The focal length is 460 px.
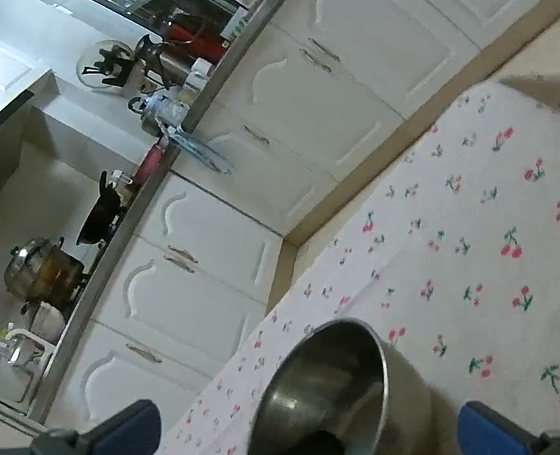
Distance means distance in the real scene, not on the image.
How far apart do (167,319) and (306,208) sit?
2.304 ft

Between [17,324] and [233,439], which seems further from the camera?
[17,324]

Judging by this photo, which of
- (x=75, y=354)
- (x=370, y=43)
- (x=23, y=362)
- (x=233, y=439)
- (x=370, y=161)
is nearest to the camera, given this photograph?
(x=233, y=439)

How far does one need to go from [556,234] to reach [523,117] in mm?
85

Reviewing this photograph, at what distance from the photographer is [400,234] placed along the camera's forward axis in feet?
0.883

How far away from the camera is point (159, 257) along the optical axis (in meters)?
1.559

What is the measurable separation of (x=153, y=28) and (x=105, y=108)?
0.448m

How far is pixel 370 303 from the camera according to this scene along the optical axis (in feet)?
0.850

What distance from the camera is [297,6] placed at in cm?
132.0

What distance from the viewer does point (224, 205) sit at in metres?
1.881

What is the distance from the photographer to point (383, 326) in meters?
0.234

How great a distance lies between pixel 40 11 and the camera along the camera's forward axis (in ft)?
6.065

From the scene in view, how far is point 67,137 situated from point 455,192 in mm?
2124

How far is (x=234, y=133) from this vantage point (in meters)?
1.661

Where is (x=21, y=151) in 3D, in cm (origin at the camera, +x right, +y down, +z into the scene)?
(-124.9, -40.7, 196.9)

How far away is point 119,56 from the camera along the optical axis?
1.935 metres

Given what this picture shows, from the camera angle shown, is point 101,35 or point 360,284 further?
point 101,35

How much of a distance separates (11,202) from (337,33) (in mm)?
1510

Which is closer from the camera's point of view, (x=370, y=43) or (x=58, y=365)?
(x=58, y=365)

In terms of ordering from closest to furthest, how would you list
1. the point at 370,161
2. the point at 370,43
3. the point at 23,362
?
the point at 23,362 < the point at 370,43 < the point at 370,161

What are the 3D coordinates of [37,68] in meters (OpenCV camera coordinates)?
(-1.150, -0.792, 1.888)

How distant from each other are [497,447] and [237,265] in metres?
1.657

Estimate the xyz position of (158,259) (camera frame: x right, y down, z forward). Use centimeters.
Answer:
(-41.9, 10.1, 155.4)
